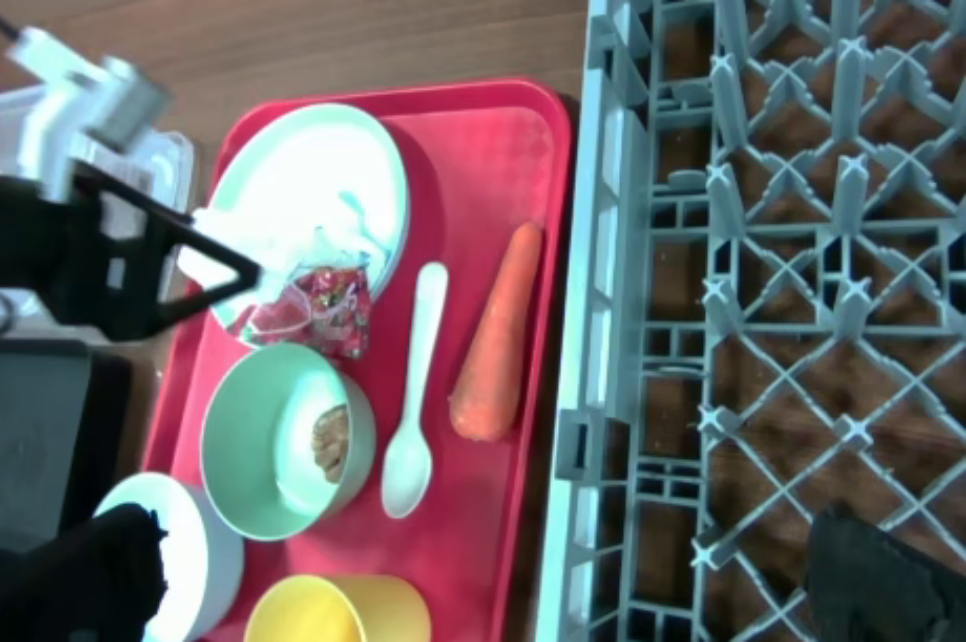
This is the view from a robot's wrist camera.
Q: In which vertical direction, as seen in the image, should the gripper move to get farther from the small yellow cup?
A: up
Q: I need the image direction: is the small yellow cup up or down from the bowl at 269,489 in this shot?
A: down
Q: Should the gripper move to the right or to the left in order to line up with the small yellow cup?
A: left
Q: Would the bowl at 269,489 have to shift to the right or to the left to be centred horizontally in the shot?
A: right
